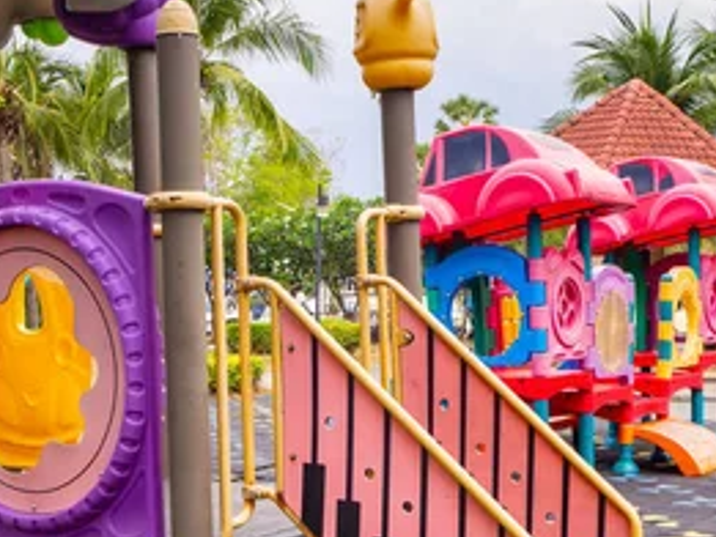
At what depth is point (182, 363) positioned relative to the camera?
3625mm

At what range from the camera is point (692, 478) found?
11434mm

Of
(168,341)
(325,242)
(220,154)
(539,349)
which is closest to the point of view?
(168,341)

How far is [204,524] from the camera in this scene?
11.8ft

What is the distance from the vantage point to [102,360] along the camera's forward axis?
379 centimetres

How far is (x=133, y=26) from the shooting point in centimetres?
544

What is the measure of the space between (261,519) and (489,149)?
7.26m

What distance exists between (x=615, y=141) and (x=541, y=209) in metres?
14.8

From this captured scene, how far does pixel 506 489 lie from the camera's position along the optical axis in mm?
4370

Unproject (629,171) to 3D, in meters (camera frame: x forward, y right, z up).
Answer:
(15.22, 3.12, 1.10)

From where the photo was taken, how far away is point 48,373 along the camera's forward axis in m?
3.88

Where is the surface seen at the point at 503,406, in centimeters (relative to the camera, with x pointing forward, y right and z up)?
(438, 49, -47)

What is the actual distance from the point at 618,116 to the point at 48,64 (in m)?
11.5

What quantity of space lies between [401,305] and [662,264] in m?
9.11

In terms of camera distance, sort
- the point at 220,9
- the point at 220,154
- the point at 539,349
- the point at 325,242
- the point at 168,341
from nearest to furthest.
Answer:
the point at 168,341 → the point at 539,349 → the point at 220,9 → the point at 220,154 → the point at 325,242

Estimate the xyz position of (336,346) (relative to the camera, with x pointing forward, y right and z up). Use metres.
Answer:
(3.75, -0.06, -0.23)

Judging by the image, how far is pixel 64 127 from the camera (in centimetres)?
2404

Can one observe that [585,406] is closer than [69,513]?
No

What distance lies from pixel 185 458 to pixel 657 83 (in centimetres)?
3444

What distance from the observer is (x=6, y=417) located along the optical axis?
157 inches

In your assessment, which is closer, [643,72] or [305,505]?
[305,505]

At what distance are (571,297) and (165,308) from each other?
7.52 metres
